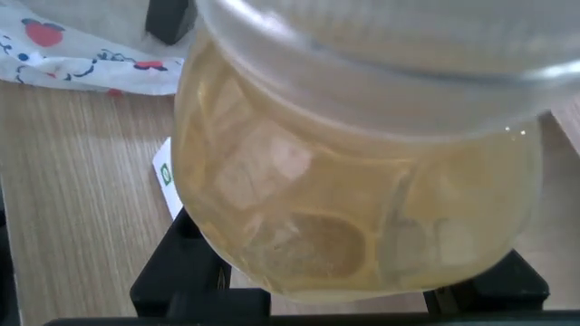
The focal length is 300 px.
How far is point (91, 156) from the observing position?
0.841 ft

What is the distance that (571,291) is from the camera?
1.051ft

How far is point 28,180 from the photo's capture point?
0.225 m

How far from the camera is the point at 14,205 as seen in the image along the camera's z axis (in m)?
0.215

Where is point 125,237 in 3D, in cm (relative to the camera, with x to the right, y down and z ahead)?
(-13.6, 6.3, 24.5)

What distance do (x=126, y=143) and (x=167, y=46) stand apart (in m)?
0.134

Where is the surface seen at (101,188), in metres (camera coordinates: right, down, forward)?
(-0.159, 0.023, 0.250)

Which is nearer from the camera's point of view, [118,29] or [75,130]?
[75,130]

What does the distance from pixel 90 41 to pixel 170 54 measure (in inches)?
3.06

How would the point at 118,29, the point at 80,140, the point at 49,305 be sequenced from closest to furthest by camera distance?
the point at 49,305, the point at 80,140, the point at 118,29

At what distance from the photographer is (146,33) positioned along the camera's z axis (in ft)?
1.097

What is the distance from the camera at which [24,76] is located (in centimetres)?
23.8

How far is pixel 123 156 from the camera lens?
27.0 centimetres

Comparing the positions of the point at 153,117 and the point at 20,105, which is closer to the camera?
the point at 20,105

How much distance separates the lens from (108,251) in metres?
0.235

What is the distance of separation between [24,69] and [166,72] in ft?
0.334

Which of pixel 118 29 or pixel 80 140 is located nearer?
pixel 80 140

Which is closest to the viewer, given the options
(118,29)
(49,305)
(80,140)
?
(49,305)

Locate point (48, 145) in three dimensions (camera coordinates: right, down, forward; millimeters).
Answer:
(-198, -14, 242)

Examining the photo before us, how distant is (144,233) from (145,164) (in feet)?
0.212

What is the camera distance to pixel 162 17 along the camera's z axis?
1.031 ft

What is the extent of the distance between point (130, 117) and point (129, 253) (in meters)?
0.129
